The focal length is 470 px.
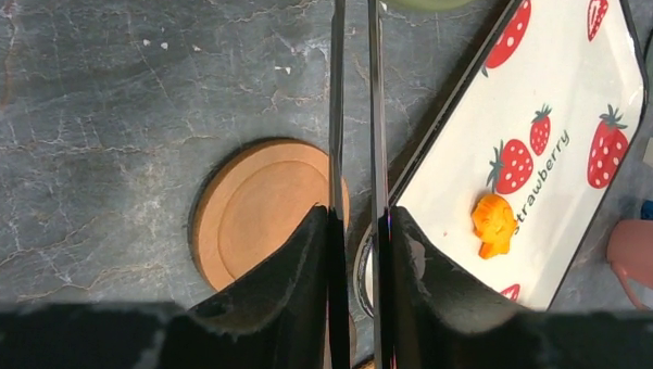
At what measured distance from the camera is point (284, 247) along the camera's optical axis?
10.9cm

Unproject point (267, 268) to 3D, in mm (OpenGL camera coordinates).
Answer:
(-12, -17, -97)

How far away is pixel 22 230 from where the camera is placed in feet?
0.618

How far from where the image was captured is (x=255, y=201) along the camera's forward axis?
238 mm

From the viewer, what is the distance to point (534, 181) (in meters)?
0.396

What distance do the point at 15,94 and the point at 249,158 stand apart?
0.307ft

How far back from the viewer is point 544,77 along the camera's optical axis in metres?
0.368

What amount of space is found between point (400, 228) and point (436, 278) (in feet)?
0.104

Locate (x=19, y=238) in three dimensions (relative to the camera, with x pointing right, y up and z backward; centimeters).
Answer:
(-11.6, -2.0, -18.8)

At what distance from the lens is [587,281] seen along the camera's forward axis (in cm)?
52.6

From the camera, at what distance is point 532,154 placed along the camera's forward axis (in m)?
0.384

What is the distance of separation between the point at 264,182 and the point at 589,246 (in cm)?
42.7

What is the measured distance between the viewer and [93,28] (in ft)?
0.601

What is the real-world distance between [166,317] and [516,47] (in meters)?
0.354

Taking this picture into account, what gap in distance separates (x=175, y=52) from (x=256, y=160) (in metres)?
0.061

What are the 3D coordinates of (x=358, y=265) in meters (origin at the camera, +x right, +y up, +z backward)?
(0.019, -0.048, -0.281)

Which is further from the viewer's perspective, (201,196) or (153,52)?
(201,196)

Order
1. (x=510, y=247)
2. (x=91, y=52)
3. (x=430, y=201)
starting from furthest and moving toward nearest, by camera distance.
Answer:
1. (x=510, y=247)
2. (x=430, y=201)
3. (x=91, y=52)

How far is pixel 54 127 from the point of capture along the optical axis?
0.608ft

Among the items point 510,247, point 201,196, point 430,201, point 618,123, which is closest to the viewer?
point 201,196

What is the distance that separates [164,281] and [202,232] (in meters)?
0.029

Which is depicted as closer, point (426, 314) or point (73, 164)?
point (426, 314)

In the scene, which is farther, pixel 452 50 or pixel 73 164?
pixel 452 50
